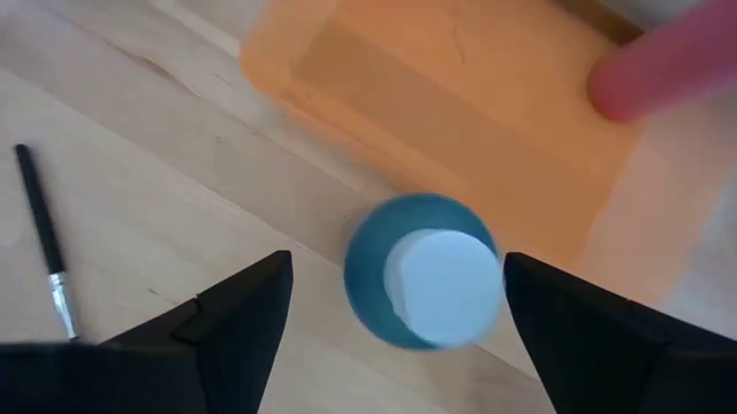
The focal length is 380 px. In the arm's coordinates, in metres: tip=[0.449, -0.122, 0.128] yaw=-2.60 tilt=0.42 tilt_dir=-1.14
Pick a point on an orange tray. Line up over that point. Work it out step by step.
Orange tray: at (438, 93)
Going straight down, the gripper lands at: (402, 268)
Error right in the picture ≈ 0.045 m
Error up in the picture ≈ 0.104 m
Picture right, in the arm's axes = (cos(yaw), sin(yaw)) = (cos(-2.60), sin(-2.60)) = (-0.857, -0.516)
Picture up, in the arm's axes = (-sin(yaw), cos(yaw)) = (0.516, -0.857)
Move = error right × picture right + error up × picture up = 0.045 × (-0.857, -0.516) + 0.104 × (0.516, -0.857) = (0.015, -0.112) m
Target = tip + move = (0.449, -0.122) + (0.015, -0.112) = (0.464, -0.234) m
Length of the move = √(0.015² + (-0.112)²) = 0.113 m
Lined up already (within 0.02 m)? 0.113 ≥ 0.02, so no
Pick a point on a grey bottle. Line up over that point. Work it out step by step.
Grey bottle: at (443, 282)
Going straight down, the gripper lands at: (402, 268)
Error right in the picture ≈ 0.007 m
Error up in the picture ≈ -0.001 m
Picture right, in the arm's axes = (cos(yaw), sin(yaw)) = (cos(-2.60), sin(-2.60)) = (-0.857, -0.516)
Picture up, in the arm's axes = (-sin(yaw), cos(yaw)) = (0.516, -0.857)
Move = error right × picture right + error up × picture up = 0.007 × (-0.857, -0.516) + (-0.001) × (0.516, -0.857) = (-0.007, -0.003) m
Target = tip + move = (0.449, -0.122) + (-0.007, -0.003) = (0.442, -0.125) m
Length of the move = √((-0.007)² + (-0.003)²) = 0.008 m
Lined up already (within 0.02 m)? 0.008 < 0.02, so yes
